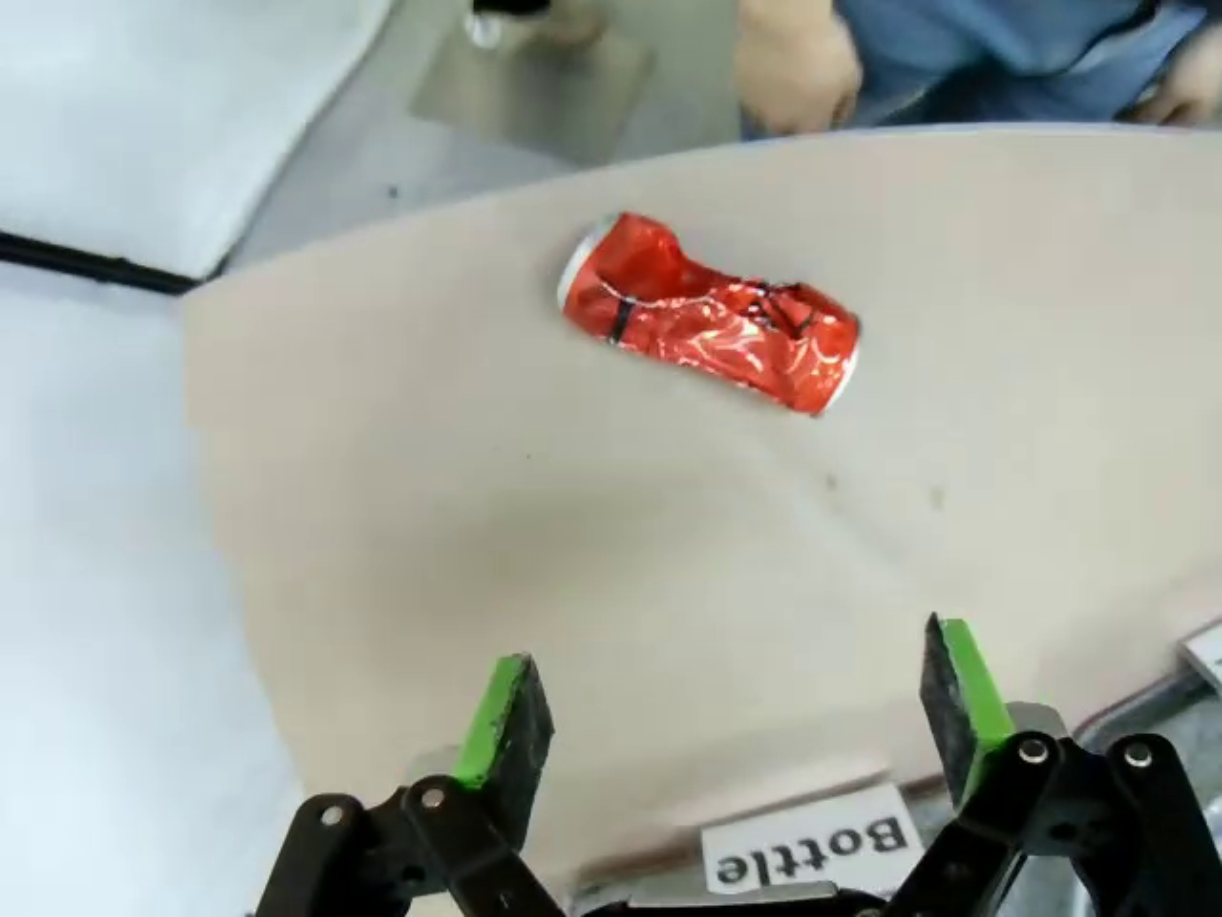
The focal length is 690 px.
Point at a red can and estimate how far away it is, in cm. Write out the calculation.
Pixel: (711, 339)
Edge pixels: (573, 257), (851, 375)
Apparent span = sqrt((851 - 573)^2 + (375 - 257)^2) = 302 px
True span: about 12.7 cm
Distance = focal length * true span / apparent span = 690 * 12.7 / 302 = 29.0 cm
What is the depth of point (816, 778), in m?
0.346
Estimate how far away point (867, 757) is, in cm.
34.5
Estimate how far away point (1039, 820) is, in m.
0.075
